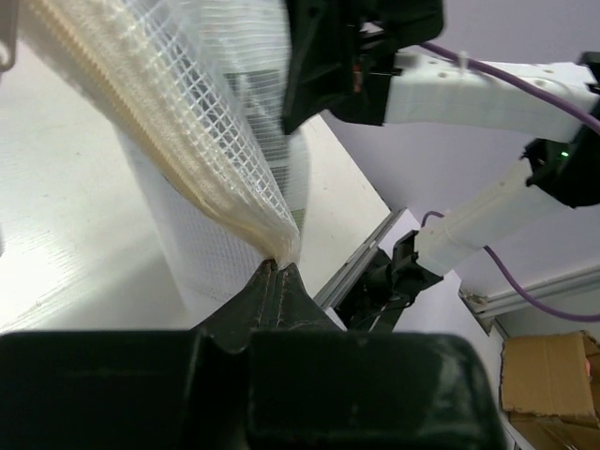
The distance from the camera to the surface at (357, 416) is thirty millimetres.
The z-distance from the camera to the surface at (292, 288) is one hundred eleven millimetres.
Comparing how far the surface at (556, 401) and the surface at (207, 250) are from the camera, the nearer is the surface at (207, 250).
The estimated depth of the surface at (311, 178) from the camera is seven hundred ten millimetres.
